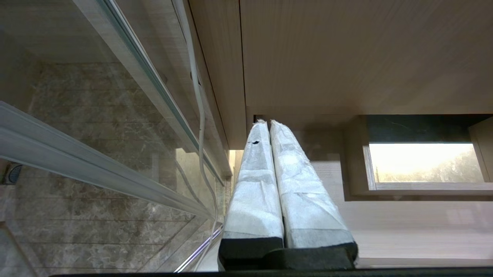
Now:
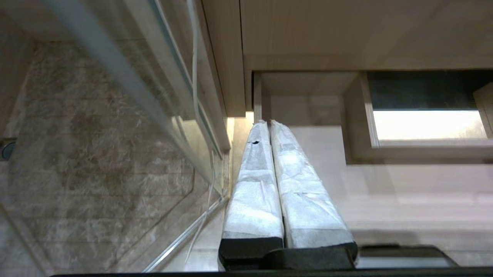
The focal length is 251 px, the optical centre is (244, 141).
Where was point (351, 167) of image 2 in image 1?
[349, 203]
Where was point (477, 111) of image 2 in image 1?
[471, 144]
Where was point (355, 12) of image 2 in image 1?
[354, 76]
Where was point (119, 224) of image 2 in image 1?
[124, 249]
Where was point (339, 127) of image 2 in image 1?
[337, 162]
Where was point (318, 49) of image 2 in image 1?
[318, 101]
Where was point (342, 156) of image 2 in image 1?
[340, 191]
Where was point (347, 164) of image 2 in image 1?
[346, 200]
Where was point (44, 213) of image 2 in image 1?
[51, 238]
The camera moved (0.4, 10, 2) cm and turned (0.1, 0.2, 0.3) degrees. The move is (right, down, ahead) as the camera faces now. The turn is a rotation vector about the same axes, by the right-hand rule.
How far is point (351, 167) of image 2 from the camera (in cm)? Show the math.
Same point in image 1: (349, 203)
Lens distortion: small
Without the rotation = (349, 203) rotated by (-0.1, -0.2, -0.3) degrees = (348, 203)
Parallax in y = 203 - 167 = 36 px
Pixels from centre = 203 - 141 = 62 px
Depth = (focal length · move down - pixels from centre · move ahead) / parallax = (251 · 10 - 62 · 2) / 36 = (2510 - 124) / 36 = 2386 / 36 = 66.3 cm
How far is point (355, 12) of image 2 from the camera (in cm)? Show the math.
Same point in image 1: (354, 76)
Lens distortion: small
Without the rotation = (354, 76) rotated by (-0.1, -0.2, -0.3) degrees = (353, 76)
Parallax in y = 76 - 12 = 64 px
Pixels from centre = 76 - 141 = -65 px
Depth = (focal length · move down - pixels from centre · move ahead) / parallax = (251 · 10 - (-65) · 2) / 64 = (2510 - (-130)) / 64 = 2640 / 64 = 41.2 cm
